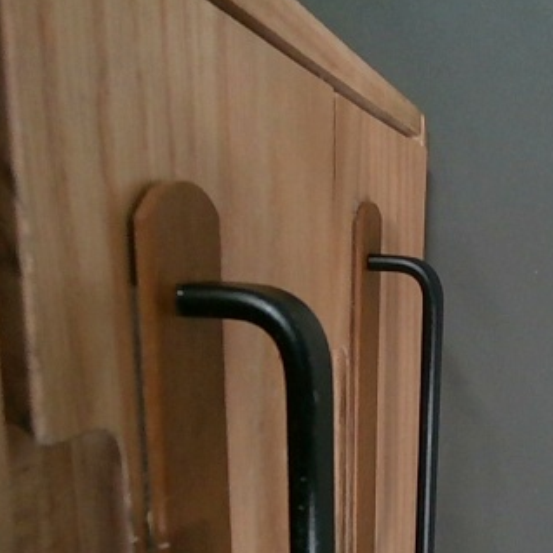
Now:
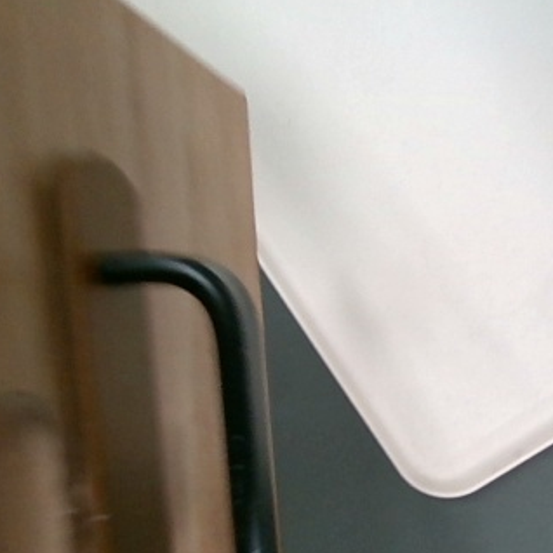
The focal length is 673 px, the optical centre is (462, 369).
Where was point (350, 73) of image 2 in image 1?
out of view
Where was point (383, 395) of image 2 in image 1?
out of view
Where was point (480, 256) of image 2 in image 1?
out of view
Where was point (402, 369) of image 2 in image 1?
out of view
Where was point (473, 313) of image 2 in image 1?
out of view
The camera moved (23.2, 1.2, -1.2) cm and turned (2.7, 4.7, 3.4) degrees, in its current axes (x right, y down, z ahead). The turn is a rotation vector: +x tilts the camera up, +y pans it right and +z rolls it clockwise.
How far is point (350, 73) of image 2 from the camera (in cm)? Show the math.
Same point in image 1: out of view, so can't triangulate
Depth ≈ 39.3 cm
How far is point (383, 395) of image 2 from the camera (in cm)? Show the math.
Same point in image 1: out of view, so can't triangulate
Depth ≈ 42.0 cm
